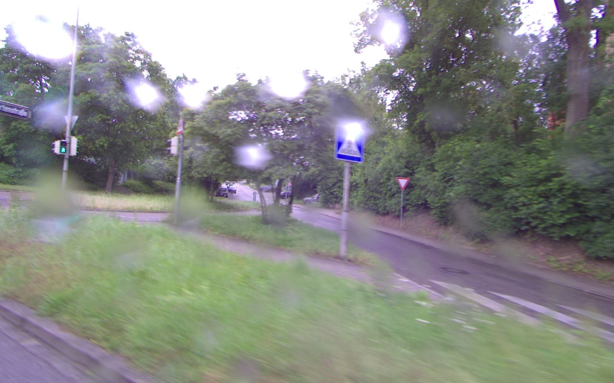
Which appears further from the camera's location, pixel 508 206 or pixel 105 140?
pixel 105 140

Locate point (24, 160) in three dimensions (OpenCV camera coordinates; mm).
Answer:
(-24388, -2577, 33986)

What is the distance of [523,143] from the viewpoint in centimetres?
1877

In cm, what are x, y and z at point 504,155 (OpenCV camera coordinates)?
(870, -154, 1671)

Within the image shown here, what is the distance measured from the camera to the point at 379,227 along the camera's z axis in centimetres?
2356

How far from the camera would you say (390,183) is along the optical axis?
2493 cm

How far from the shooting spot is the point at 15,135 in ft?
104

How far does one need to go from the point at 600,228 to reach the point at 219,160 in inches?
457

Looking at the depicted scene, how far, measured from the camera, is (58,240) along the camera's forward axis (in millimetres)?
5410

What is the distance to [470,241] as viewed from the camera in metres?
16.6

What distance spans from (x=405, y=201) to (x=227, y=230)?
551 inches

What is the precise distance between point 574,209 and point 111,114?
3295 cm

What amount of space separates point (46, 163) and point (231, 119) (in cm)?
3163

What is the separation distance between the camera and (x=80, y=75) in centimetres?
3038

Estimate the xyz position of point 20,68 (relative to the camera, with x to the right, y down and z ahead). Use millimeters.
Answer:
(-23746, -9821, 32800)

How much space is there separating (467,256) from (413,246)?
2413mm

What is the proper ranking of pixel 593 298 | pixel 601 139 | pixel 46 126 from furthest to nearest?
pixel 46 126 > pixel 601 139 > pixel 593 298

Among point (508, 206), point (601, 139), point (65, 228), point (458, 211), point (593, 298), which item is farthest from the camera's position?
point (458, 211)

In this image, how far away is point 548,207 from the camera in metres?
12.5

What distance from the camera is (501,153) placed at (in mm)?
16547

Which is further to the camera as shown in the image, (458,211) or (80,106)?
(80,106)

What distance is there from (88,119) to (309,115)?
30.4m

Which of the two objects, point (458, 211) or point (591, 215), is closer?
point (591, 215)
